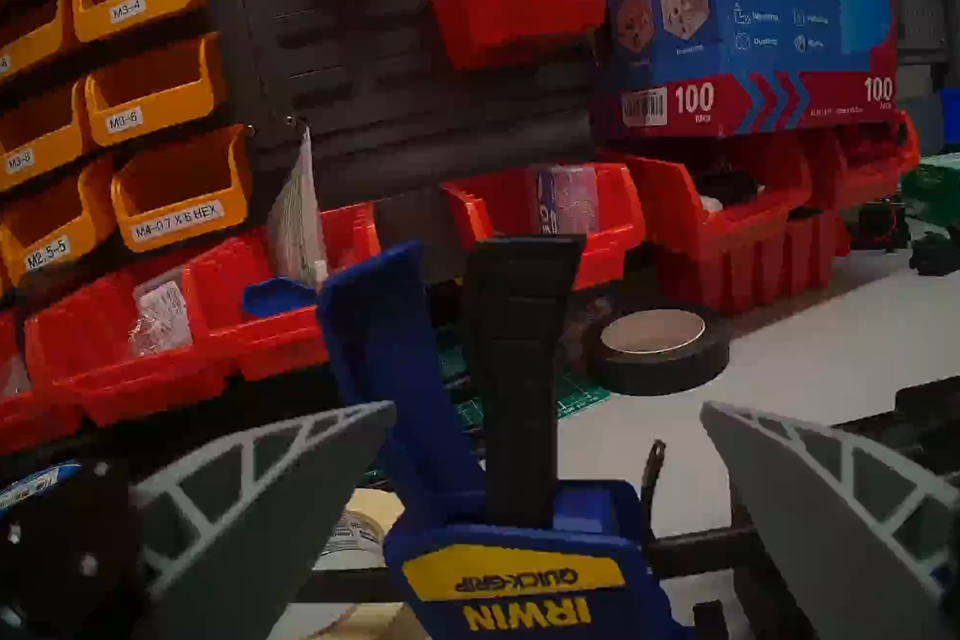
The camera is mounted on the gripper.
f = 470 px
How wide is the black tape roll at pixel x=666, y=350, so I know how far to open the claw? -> around 4.0 in
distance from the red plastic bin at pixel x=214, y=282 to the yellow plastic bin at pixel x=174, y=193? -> around 6.4 in
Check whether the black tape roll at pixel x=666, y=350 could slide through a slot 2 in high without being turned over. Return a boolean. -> true
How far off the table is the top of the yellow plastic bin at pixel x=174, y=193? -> around 8.7 in
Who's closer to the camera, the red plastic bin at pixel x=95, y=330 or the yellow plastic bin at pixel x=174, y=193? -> the red plastic bin
